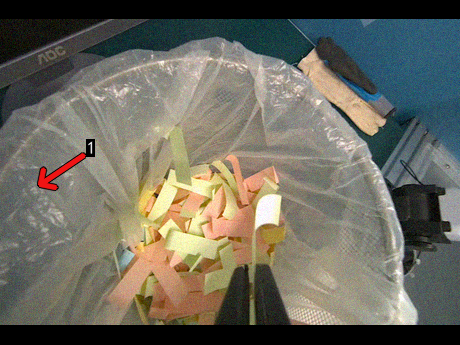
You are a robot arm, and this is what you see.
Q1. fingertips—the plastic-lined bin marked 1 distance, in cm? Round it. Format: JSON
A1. {"answer_cm": 11}

